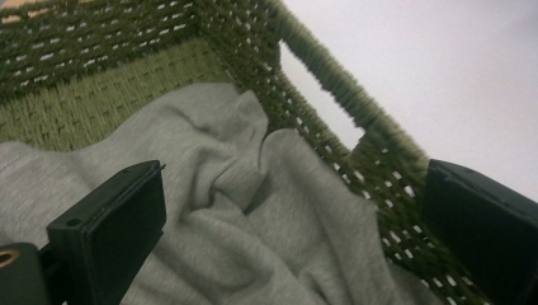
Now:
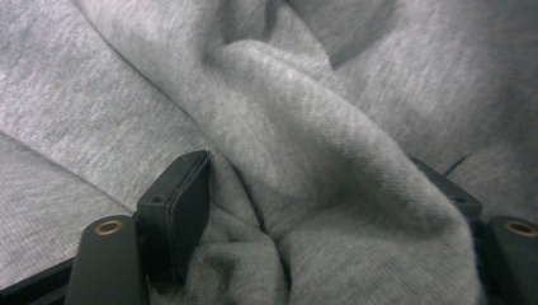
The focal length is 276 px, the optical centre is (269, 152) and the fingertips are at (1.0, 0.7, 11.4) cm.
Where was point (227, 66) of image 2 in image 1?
[191, 223]
